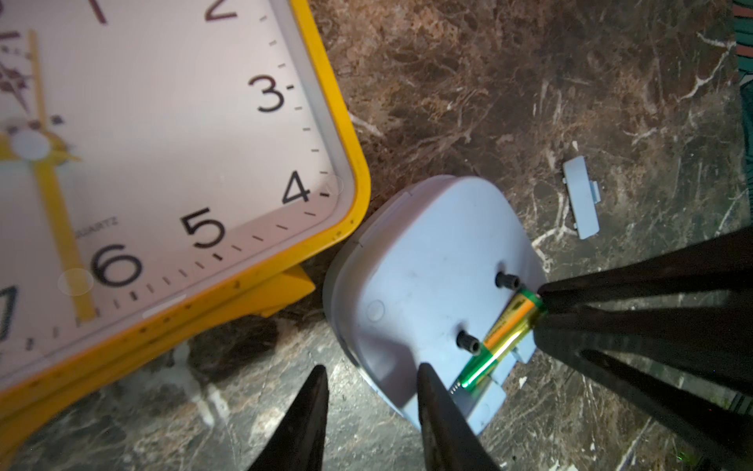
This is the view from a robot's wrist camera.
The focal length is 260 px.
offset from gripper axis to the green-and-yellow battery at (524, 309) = right by 7 centimetres and up by 1 centimetre
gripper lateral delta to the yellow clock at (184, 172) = left by 5 centimetres
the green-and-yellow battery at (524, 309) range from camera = 12 centimetres
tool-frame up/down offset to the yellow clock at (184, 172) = up by 7 centimetres
